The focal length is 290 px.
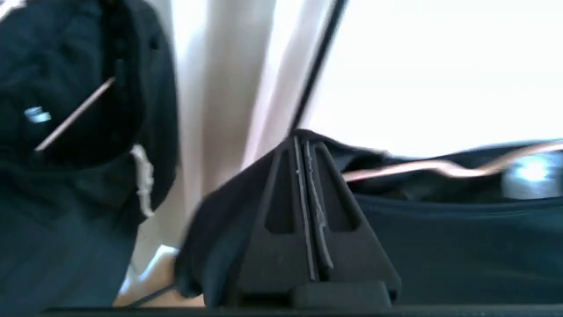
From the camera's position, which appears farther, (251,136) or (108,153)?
(251,136)

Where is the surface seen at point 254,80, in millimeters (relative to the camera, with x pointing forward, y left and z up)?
(640, 54, 174)

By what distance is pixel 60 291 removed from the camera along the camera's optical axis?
354 millimetres

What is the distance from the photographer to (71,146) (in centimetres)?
31.3

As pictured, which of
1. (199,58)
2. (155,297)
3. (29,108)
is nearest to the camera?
(29,108)

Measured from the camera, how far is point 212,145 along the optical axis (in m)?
0.792

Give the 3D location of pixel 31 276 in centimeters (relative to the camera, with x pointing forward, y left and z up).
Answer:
(30.3, 26.5, -12.6)

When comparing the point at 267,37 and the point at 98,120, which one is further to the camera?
the point at 267,37

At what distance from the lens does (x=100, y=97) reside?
0.335m

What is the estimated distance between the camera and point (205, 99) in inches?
24.64

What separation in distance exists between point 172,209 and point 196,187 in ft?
0.378

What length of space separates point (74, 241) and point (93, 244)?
1.94 inches

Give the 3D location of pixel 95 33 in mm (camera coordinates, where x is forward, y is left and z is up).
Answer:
(317, 205, 139)

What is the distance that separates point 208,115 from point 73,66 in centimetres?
38.2

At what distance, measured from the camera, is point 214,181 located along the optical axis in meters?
0.945

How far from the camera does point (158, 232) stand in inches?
42.19

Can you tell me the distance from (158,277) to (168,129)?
2.968 feet

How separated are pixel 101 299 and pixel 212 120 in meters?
0.421

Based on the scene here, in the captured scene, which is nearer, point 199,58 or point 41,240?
point 41,240

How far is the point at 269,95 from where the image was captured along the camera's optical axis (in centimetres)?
71.4

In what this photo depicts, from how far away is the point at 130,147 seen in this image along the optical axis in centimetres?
29.7

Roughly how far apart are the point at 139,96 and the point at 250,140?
495 mm

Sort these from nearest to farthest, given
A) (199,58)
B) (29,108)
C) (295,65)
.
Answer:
(29,108) < (199,58) < (295,65)
